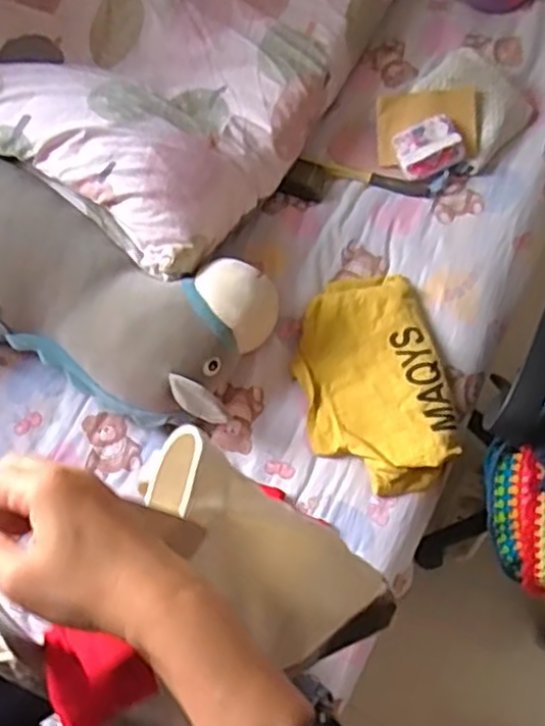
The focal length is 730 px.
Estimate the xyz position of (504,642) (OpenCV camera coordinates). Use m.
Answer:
(0.510, 0.625, 1.670)

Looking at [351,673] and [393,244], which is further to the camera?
[393,244]

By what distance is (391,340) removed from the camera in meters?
1.327

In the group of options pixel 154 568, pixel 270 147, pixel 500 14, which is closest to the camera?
pixel 154 568

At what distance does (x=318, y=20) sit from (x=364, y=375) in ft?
2.429

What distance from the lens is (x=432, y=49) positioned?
168.7 cm

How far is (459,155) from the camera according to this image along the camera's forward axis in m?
1.478

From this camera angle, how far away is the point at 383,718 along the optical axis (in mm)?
1762

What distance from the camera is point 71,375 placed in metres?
1.260

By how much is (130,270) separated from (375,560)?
634 mm

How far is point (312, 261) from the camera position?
141.7 centimetres

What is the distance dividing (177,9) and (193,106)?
22.2 cm

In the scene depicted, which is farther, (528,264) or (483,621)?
(483,621)

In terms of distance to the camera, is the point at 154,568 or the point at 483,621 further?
the point at 483,621

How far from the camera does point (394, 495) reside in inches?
49.14

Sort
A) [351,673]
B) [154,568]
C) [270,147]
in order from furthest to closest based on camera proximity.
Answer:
[270,147] > [351,673] > [154,568]

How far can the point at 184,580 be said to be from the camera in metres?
0.319

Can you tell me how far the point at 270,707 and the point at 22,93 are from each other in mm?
1156

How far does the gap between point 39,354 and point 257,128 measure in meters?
0.574

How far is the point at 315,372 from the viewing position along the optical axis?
1319 millimetres

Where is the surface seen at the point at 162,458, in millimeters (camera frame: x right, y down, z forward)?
(-106, 92, 693)

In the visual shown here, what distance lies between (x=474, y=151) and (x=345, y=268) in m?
0.344

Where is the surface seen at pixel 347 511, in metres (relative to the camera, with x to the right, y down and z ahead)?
(0.123, 0.251, 1.244)
